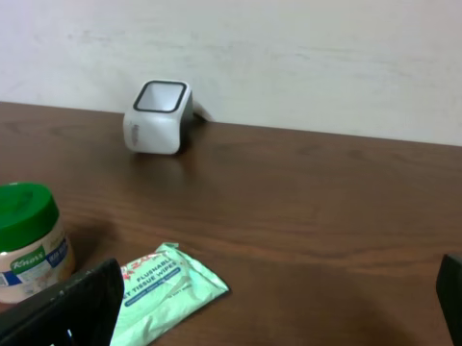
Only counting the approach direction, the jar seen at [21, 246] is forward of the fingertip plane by 113 millimetres.
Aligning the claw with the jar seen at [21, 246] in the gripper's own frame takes 191 millimetres left and 75 millimetres down.
